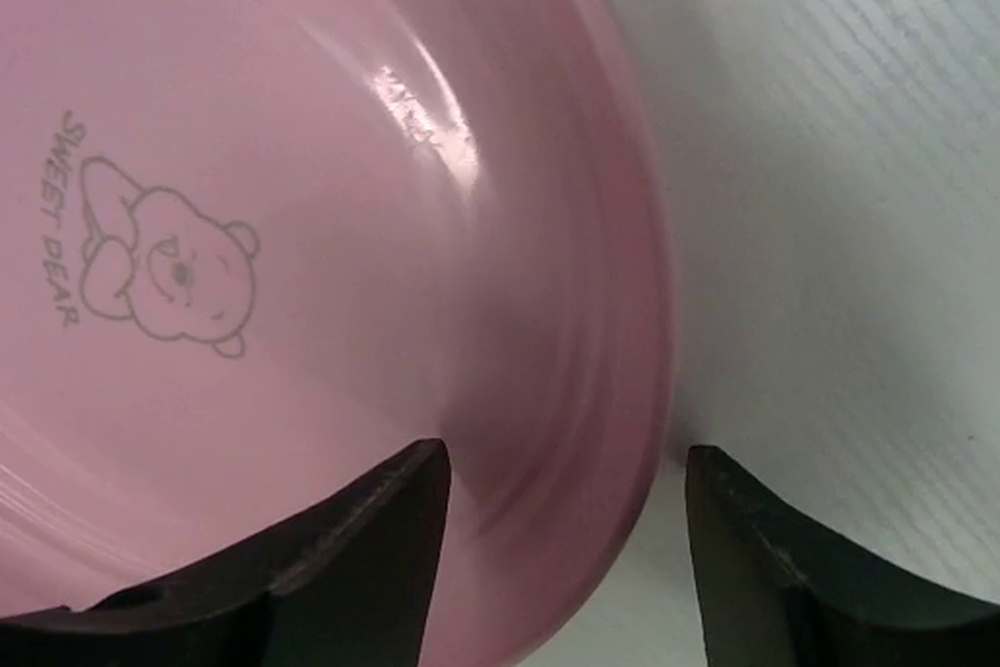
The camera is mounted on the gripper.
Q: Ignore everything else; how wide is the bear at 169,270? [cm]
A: 3.6 cm or so.
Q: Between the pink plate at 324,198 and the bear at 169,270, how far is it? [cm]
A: About 3.8 cm.
